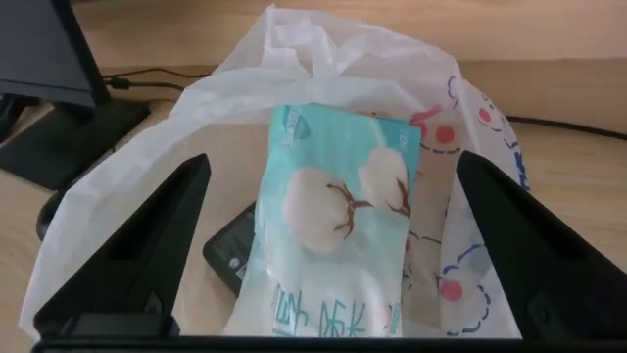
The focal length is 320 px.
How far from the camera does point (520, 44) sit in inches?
13.16

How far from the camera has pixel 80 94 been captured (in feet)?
0.97

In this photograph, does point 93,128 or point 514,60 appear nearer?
point 514,60

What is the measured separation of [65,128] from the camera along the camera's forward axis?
1.551 ft

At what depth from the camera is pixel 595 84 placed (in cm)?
30.3

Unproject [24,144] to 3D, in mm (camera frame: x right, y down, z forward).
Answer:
(-425, -50, 476)

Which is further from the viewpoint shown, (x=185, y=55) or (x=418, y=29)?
(x=185, y=55)

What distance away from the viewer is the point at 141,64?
0.55 metres

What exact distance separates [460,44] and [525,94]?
9.0cm

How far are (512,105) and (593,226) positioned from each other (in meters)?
0.14

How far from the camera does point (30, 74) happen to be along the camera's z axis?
1.027 feet

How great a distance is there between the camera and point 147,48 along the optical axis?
20.37 inches

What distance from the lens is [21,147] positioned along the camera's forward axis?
472 millimetres

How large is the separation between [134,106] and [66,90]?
174 millimetres

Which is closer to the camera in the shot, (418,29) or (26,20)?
(26,20)

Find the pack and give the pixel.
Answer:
[333,244]

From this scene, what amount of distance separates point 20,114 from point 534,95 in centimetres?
78.0

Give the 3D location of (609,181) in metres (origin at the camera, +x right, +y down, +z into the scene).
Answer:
(0.224, 0.003, 0.241)
